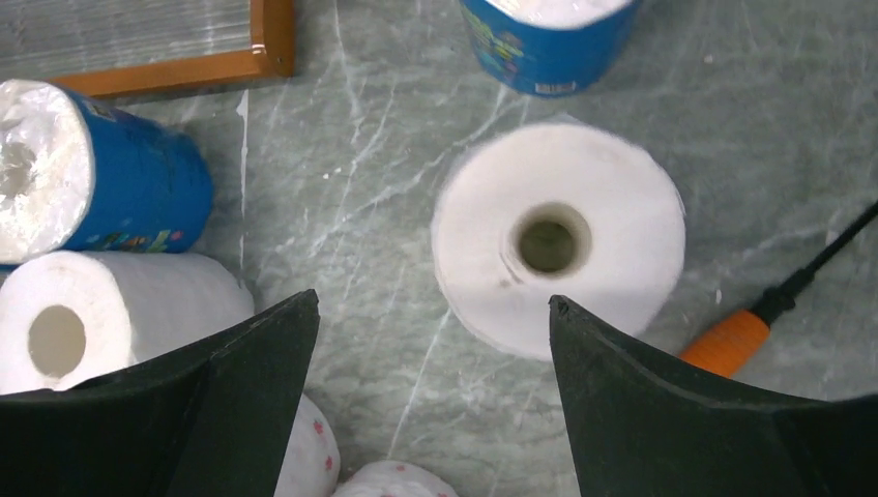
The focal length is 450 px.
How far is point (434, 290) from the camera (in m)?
0.317
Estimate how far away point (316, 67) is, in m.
0.341
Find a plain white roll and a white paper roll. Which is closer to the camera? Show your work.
Plain white roll: at (101, 310), depth ≈ 24.8 cm
White paper roll: at (559, 214), depth ≈ 20.8 cm
Comparison: 20.8 < 24.8
Answer: white paper roll
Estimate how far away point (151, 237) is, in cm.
31.0
